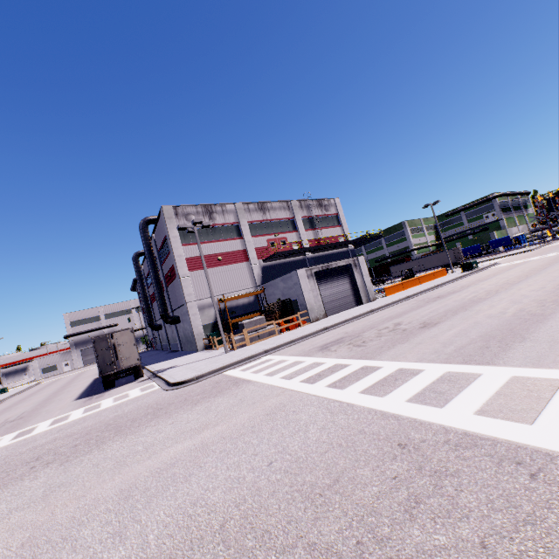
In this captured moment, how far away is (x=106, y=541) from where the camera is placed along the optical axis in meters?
4.36

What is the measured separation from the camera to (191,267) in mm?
28453

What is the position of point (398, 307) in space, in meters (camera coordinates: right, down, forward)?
(9.17, 2.12, 21.50)

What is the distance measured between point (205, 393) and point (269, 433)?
6.07 metres

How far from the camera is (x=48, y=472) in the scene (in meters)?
7.79

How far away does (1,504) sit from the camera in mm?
6656

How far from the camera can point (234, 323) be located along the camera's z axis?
29641 mm

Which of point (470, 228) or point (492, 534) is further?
point (470, 228)

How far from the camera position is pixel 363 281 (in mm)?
28953

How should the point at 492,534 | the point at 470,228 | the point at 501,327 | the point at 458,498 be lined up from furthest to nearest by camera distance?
the point at 470,228 > the point at 501,327 > the point at 458,498 > the point at 492,534

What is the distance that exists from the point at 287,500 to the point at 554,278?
63.7 feet

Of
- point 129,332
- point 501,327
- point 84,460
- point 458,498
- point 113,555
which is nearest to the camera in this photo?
point 458,498

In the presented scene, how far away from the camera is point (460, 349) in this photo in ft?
27.7

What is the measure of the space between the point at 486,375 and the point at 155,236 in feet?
117

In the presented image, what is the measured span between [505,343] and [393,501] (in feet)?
21.9

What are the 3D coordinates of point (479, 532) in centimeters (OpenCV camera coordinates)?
(208, 264, 291)

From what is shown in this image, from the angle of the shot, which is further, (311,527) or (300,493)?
(300,493)

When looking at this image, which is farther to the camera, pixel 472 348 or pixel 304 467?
pixel 472 348

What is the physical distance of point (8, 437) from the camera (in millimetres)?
13883

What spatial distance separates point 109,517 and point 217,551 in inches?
106

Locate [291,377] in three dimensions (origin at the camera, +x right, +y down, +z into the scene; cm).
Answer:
(44, 369, 1048)

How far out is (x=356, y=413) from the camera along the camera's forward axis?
20.5 ft

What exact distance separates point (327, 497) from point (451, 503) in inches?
62.2
